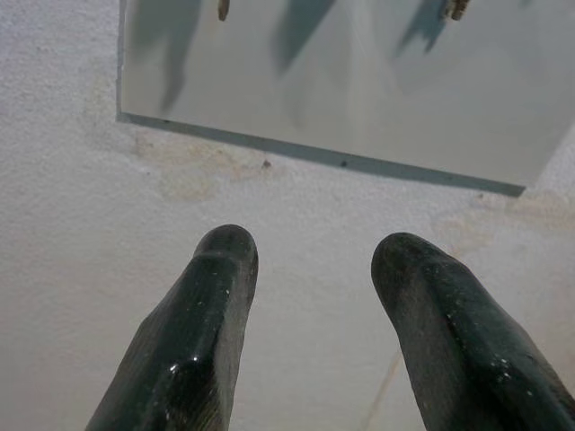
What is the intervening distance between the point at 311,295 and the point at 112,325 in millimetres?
163

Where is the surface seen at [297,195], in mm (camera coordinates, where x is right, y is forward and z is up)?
(5, 251, 12)

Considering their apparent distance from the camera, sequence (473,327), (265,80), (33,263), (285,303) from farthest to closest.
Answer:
(285,303) > (33,263) > (265,80) > (473,327)

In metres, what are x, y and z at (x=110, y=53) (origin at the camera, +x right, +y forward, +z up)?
(-0.094, 0.190, 0.083)

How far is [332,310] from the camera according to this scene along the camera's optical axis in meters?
0.322

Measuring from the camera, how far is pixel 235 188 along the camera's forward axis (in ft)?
0.792

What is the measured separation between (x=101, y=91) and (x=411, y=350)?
0.660 ft

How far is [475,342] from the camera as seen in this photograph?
0.198 ft

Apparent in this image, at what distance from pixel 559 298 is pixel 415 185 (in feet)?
0.753

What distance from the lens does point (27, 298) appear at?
26.9 centimetres

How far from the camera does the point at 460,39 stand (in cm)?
20.6

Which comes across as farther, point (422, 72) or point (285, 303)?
point (285, 303)

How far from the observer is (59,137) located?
0.210 meters

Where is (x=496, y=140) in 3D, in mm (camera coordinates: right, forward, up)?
(139, 246, 49)

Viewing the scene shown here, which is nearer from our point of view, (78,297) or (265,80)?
(265,80)

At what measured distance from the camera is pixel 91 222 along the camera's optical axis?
242mm

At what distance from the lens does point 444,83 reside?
21.9cm

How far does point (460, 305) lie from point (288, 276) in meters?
0.230

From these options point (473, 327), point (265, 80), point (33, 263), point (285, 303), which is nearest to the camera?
point (473, 327)

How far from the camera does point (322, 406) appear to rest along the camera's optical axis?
16.00 inches

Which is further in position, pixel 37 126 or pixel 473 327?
pixel 37 126

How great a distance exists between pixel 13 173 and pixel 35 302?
0.108m
